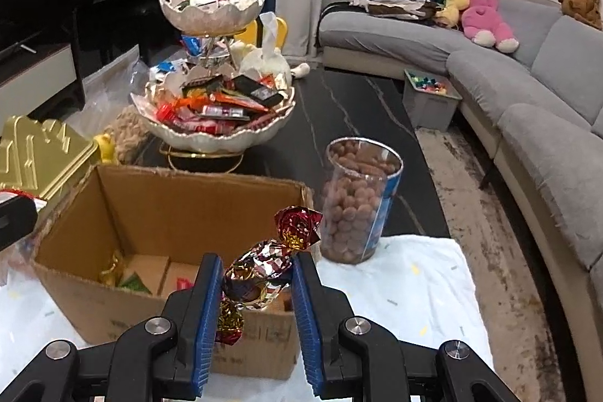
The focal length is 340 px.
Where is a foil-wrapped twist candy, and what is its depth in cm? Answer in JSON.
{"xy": [255, 279], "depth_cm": 10.8}
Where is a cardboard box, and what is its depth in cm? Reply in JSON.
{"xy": [164, 218], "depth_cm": 37.1}
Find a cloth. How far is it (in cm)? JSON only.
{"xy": [416, 289], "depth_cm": 38.5}
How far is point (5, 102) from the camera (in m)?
1.126
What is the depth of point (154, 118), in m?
0.528
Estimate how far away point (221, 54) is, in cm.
90.1
